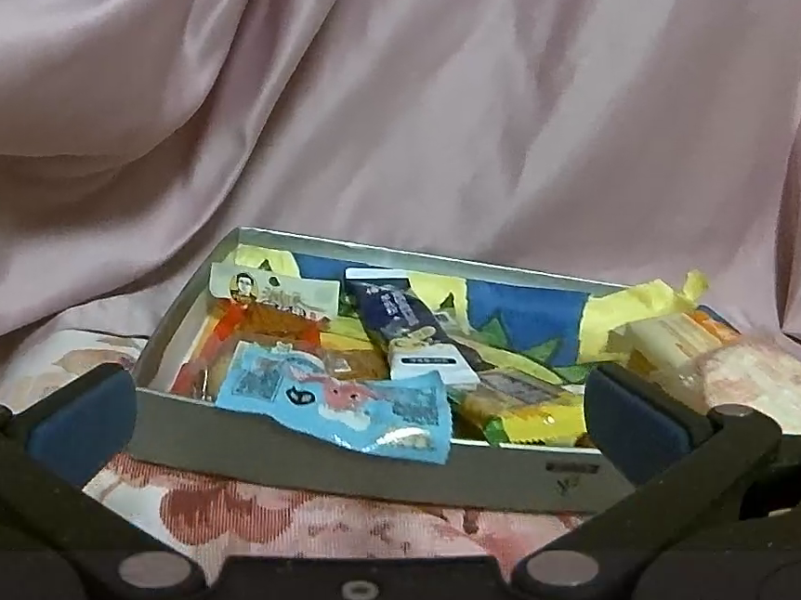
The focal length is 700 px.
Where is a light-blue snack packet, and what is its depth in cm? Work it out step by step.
Position in the image: (344, 404)
Edges: (221, 383), (451, 423)
Span in the image = √((451 − 221)² + (423 − 383)²) = 233 px
Physical span ≈ 8.9 cm
Depth = focal length × physical span ÷ span in the image = 700 × 8.9 ÷ 233 = 26.7 cm
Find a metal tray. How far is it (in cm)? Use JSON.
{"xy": [353, 469], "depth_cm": 26.0}
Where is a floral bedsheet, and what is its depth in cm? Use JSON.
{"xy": [316, 520], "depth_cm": 26.1}
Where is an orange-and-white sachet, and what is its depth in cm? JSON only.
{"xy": [273, 295], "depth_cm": 41.3}
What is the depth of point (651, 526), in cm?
6.5
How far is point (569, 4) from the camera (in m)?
0.51
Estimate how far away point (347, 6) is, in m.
0.50
